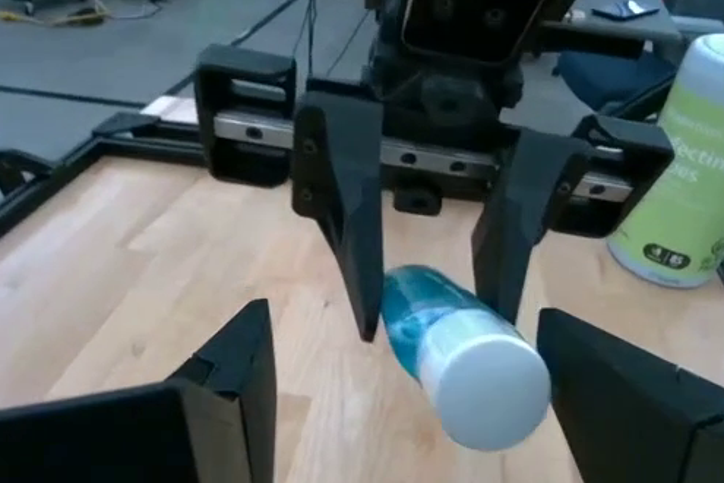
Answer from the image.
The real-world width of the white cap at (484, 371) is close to 2.2 centimetres.
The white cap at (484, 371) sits 8.9 centimetres from the camera.
